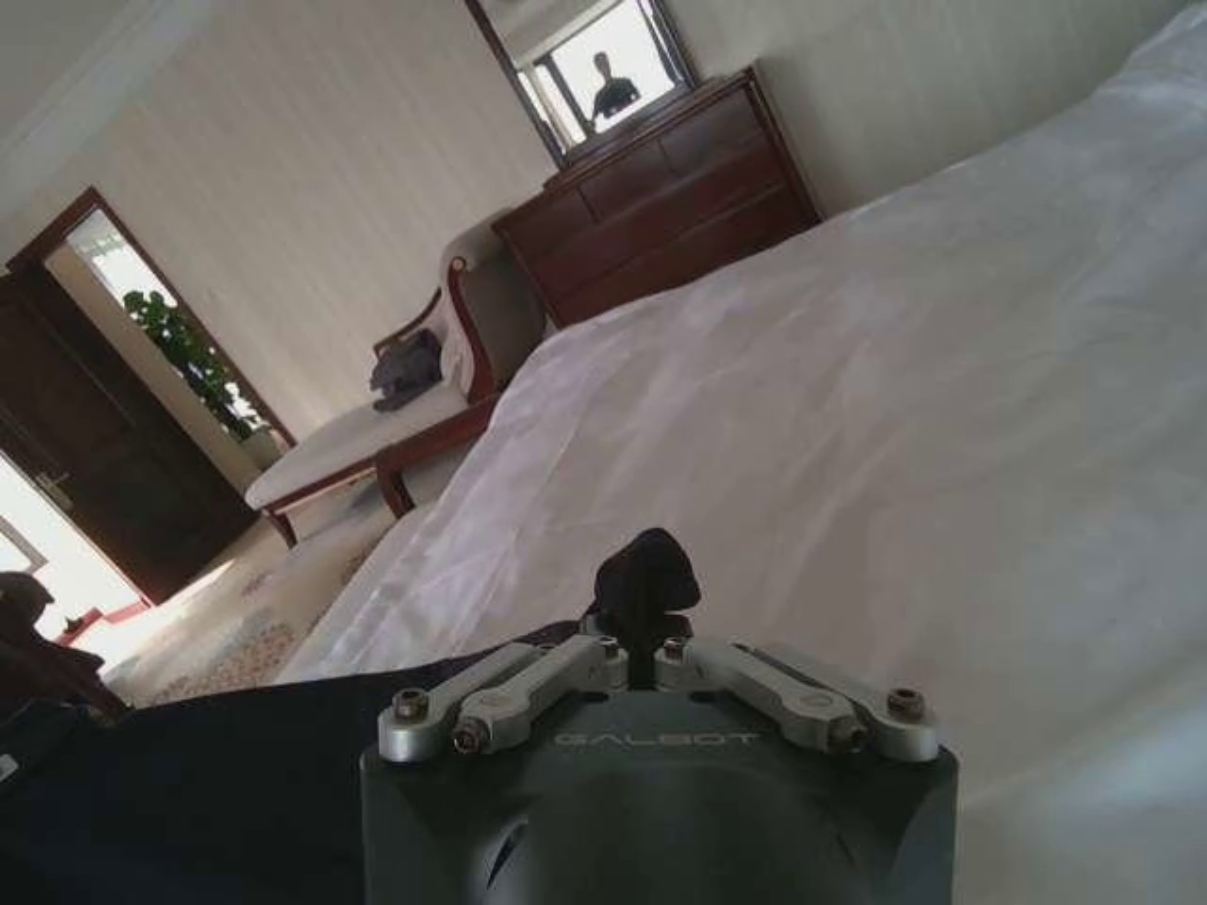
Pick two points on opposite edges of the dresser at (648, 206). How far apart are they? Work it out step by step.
True span ~ 113.2 cm
Edge pixels: (521, 267), (784, 143)
Span in pixels = sqrt((784 - 521)**2 + (267 - 143)**2) = 291 px
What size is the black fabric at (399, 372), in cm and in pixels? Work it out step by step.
True span ~ 38.2 cm
Edge pixels: (374, 389), (440, 346)
Span in pixels = sqrt((440 - 374)**2 + (389 - 346)**2) = 79 px
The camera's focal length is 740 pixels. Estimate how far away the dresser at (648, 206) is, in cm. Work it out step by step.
Depth = focal length * true span / span in pixels = 740 * 113.2 / 291 = 287.9 cm
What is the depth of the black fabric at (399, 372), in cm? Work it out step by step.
Depth = focal length * true span / span in pixels = 740 * 38.2 / 79 = 357.8 cm
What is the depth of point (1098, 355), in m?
0.573
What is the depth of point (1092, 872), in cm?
30.4
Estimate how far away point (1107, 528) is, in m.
0.439
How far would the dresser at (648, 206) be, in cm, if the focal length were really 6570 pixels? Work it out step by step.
Depth = focal length * true span / span in pixels = 6570 * 113.2 / 291 = 2555.8 cm
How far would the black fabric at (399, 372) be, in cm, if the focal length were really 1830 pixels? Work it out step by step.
Depth = focal length * true span / span in pixels = 1830 * 38.2 / 79 = 884.9 cm
